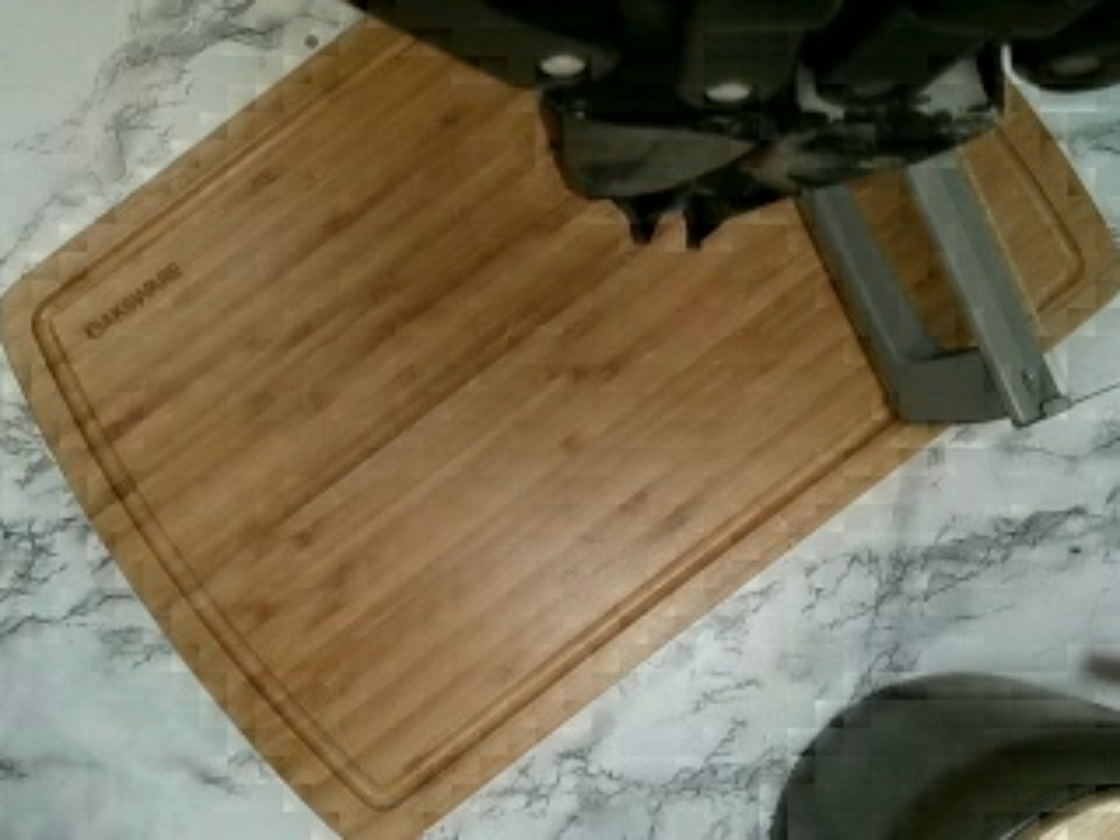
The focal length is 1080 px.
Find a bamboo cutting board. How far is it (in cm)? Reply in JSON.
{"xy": [425, 456], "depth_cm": 45.9}
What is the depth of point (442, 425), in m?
0.460
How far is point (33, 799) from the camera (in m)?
0.461
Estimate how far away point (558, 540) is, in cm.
45.0
